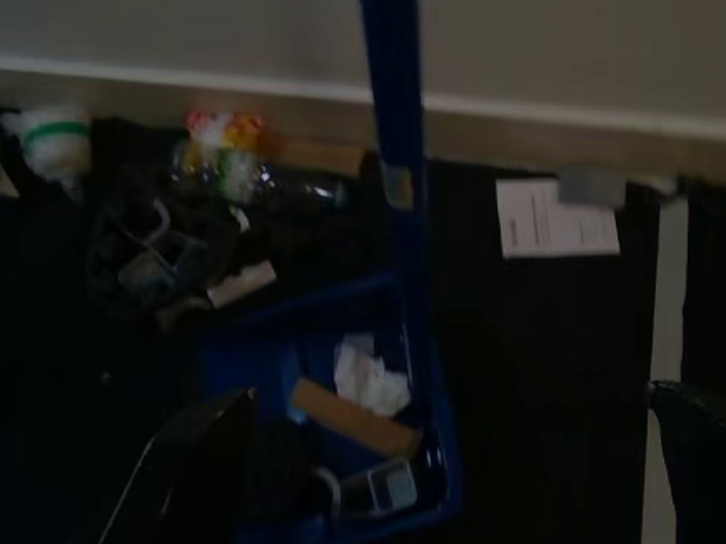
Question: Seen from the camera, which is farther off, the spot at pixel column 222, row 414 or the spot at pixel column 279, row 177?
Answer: the spot at pixel column 279, row 177

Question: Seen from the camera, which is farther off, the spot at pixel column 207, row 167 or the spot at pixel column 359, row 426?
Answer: the spot at pixel column 207, row 167

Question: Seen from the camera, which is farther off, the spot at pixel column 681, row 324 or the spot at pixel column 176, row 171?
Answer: the spot at pixel column 176, row 171

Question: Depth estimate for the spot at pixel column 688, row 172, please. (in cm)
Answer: 73.7 cm

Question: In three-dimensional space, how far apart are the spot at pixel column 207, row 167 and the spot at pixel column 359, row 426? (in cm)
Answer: 34.4 cm

